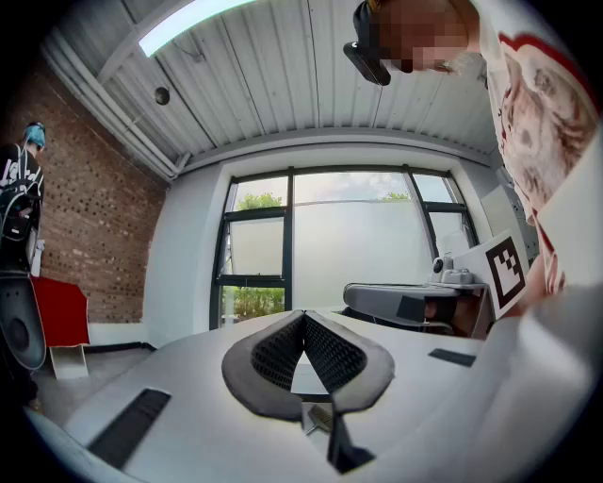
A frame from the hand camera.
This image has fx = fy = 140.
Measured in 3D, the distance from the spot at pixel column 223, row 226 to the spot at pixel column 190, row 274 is 69.8 cm.
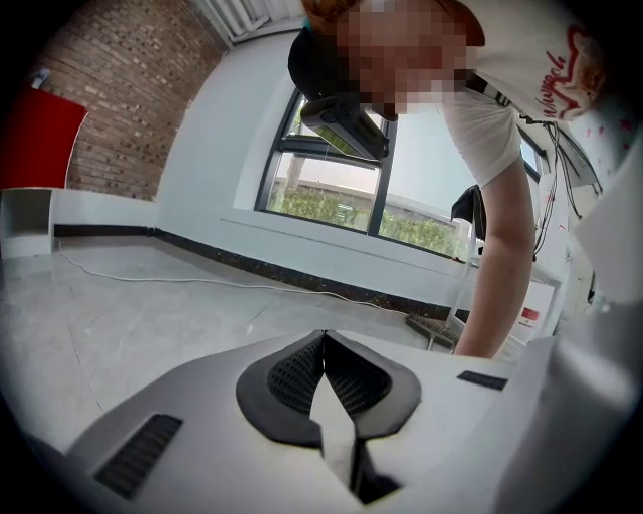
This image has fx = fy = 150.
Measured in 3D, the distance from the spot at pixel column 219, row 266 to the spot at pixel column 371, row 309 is 89.8 cm.
